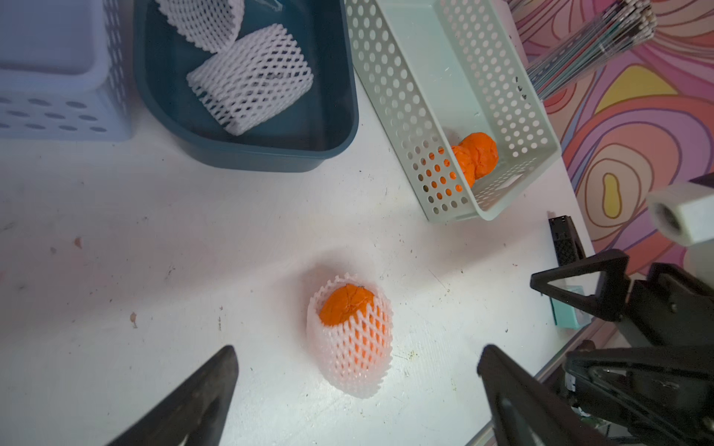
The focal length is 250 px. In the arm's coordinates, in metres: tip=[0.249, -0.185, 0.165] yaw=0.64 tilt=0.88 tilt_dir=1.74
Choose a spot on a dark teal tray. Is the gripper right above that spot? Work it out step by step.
Dark teal tray: pixel (311, 132)
Spot straight below the gripper: (275, 324)
Error right in the image ≈ 0.019 m
Error up in the image ≈ 0.186 m
Image right, in the arm's axes = (cos(yaw), sin(yaw)) = (cos(0.64), sin(0.64)) = (0.802, 0.597)
Image up, in the arm's axes = (-sin(yaw), cos(yaw)) = (-0.597, 0.802)
Move = error right * image right + error up * image up = 0.019 * (0.802, 0.597) + 0.186 * (-0.597, 0.802) = (-0.096, 0.161) m
New position = tip + move = (0.249, -0.185) + (-0.096, 0.161) = (0.153, -0.024) m
Length of the move = sqrt((-0.096)^2 + 0.161^2) = 0.187 m
Lined up (within 0.02 m)? 0.187 >= 0.02, so no
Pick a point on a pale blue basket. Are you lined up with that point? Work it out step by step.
Pale blue basket: pixel (63, 76)
Spot straight below the gripper: (275, 324)
Error right in the image ≈ -0.133 m
Error up in the image ≈ 0.121 m
Image right, in the arm's axes = (cos(yaw), sin(yaw)) = (cos(0.64), sin(0.64)) = (0.802, 0.597)
Image up, in the arm's axes = (-sin(yaw), cos(yaw)) = (-0.597, 0.802)
Move = error right * image right + error up * image up = -0.133 * (0.802, 0.597) + 0.121 * (-0.597, 0.802) = (-0.179, 0.018) m
New position = tip + move = (0.249, -0.185) + (-0.179, 0.018) = (0.070, -0.167) m
Length of the move = sqrt((-0.179)^2 + 0.018^2) = 0.180 m
Lined up (within 0.02 m)? 0.180 >= 0.02, so no
